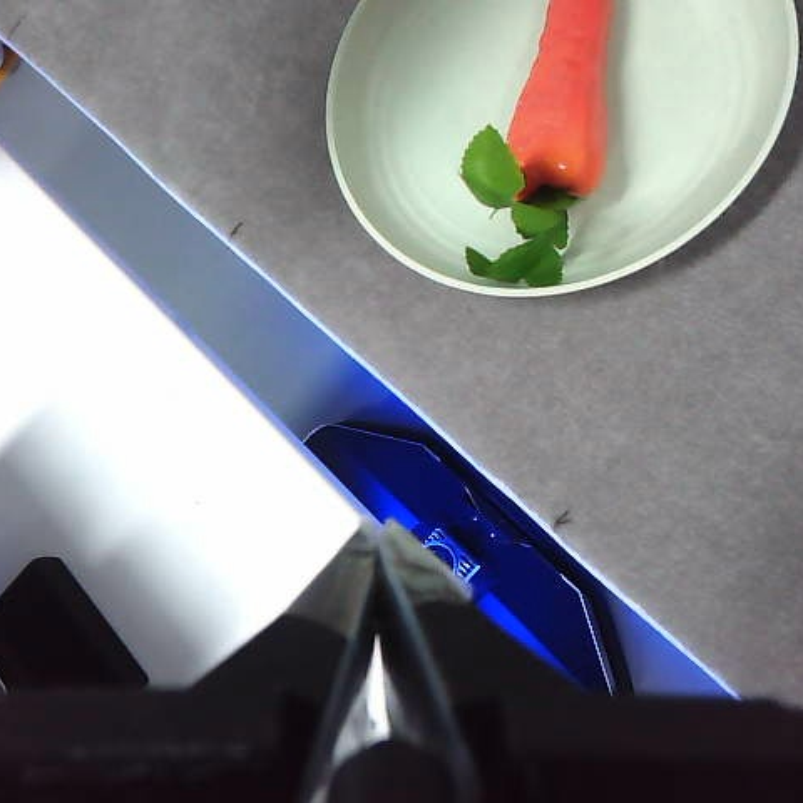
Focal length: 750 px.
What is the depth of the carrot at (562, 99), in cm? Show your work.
Physical size ~ 3.6 cm
Edges: (519, 97), (604, 101)
Apparent size = sqrt((604 - 519)**2 + (101 - 97)**2) = 85 px
Distance = focal length * physical size / apparent size = 750 * 3.6 / 85 = 31.8 cm
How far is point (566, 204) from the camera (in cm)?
32.5
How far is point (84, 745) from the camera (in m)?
0.053
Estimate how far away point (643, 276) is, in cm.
32.4
